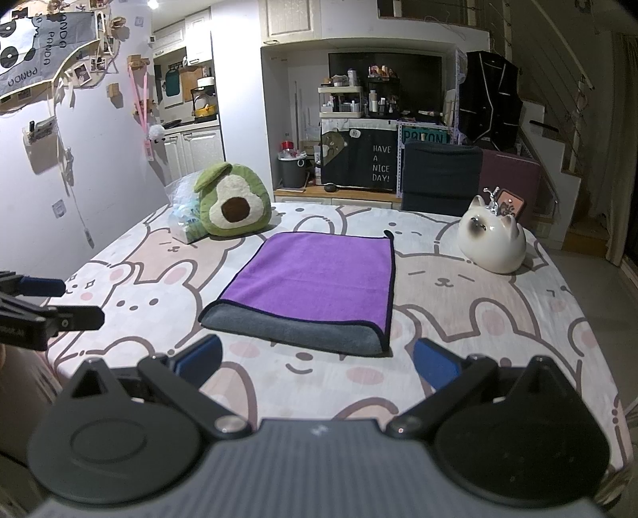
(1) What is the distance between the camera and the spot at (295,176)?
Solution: From the viewpoint of this photo, the spot at (295,176) is 243.2 centimetres away.
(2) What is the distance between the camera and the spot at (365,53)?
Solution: From the viewpoint of this photo, the spot at (365,53) is 198.3 centimetres away.
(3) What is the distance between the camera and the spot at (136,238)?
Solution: From the viewpoint of this photo, the spot at (136,238) is 75.4 centimetres away.
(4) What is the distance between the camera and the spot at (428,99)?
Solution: From the viewpoint of this photo, the spot at (428,99) is 207.1 centimetres away.
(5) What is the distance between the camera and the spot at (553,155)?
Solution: From the viewpoint of this photo, the spot at (553,155) is 161.2 centimetres away.
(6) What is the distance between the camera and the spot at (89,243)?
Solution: From the viewpoint of this photo, the spot at (89,243) is 91.7 centimetres away.
